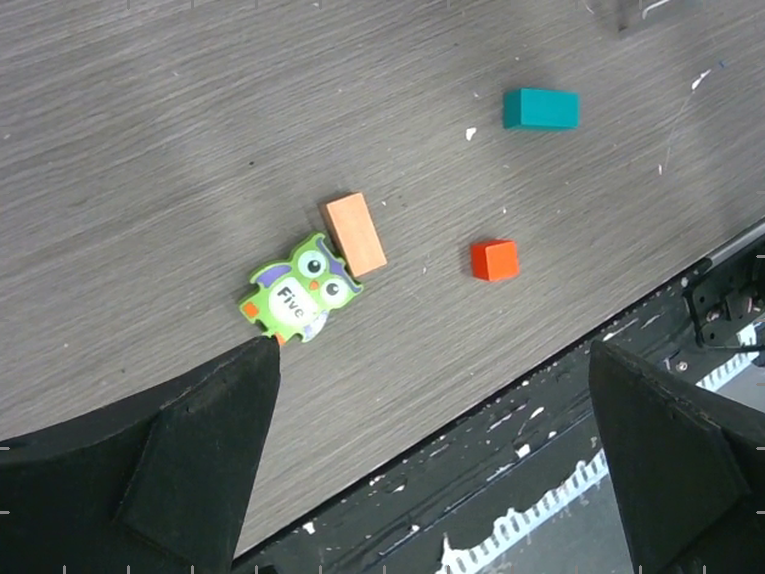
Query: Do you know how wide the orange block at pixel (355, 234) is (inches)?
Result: around 1.1 in
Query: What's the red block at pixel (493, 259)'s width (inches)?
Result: around 1.4 in
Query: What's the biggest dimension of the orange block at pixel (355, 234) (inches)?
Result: around 2.0 in
